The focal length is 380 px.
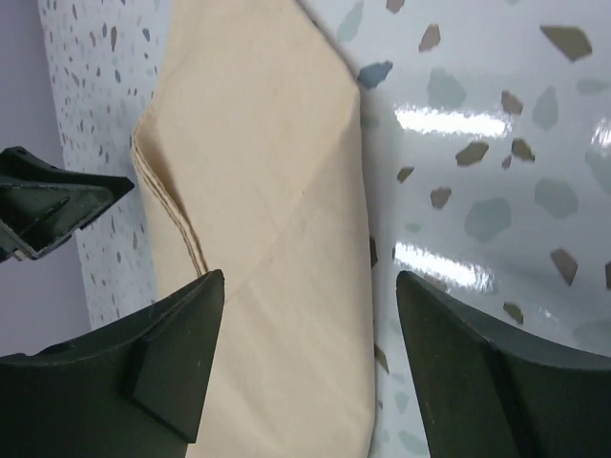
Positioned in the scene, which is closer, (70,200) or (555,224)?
(555,224)

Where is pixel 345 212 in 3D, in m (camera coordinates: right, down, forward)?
(0.017, -0.012, 0.196)

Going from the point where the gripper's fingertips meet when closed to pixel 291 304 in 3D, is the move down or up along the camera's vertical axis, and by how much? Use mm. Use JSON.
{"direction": "down", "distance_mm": 27}

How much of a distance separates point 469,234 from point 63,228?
331mm

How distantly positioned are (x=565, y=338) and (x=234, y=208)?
211mm

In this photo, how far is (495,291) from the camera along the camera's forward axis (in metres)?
0.157

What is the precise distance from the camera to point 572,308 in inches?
5.43

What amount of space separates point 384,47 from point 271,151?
0.091 meters

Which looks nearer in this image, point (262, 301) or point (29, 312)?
point (262, 301)

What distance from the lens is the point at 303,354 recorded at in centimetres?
25.0

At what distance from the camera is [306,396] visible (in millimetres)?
252

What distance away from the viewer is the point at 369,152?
0.187 metres

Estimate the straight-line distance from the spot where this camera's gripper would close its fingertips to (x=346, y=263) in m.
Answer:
0.058

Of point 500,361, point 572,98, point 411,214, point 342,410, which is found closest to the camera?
point 500,361

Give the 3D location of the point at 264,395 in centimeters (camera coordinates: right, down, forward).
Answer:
(-3.6, 12.0, 27.8)

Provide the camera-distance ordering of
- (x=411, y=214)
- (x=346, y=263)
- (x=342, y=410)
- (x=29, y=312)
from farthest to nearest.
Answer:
1. (x=29, y=312)
2. (x=342, y=410)
3. (x=346, y=263)
4. (x=411, y=214)

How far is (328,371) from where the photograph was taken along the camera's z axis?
0.780ft

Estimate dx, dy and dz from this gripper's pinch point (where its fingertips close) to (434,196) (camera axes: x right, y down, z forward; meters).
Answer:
(0.056, -0.035, 0.018)

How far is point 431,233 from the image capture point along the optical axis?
172mm

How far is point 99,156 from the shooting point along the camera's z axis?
19.04 inches

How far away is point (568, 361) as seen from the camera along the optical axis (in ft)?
0.206

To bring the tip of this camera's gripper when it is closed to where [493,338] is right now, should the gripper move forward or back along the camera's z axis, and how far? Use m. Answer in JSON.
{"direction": "back", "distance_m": 0.068}

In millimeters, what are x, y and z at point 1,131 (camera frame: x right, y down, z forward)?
(-495, -165, 589)

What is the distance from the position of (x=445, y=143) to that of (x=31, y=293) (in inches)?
31.07

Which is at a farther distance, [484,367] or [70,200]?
[70,200]

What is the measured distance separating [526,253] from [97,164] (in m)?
0.520

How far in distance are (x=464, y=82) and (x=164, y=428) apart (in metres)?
0.157
